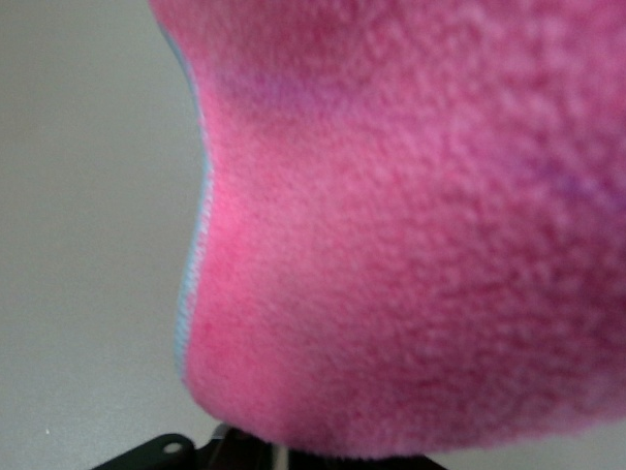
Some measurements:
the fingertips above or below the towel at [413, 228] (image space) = below
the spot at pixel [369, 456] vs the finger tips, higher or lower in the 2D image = lower
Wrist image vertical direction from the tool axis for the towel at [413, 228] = up
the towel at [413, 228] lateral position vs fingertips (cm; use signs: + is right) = 3
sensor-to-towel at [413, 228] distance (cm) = 7
